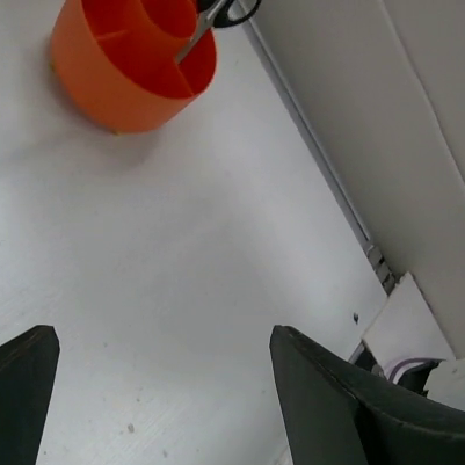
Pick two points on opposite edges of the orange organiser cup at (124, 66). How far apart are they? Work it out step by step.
True span ≈ 15.7 cm
Endpoints: (52, 66), (215, 66)
Span in the image = 215 - 52 = 163 px
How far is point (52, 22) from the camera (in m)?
0.462
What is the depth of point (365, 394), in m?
0.086
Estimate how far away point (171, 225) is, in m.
0.500
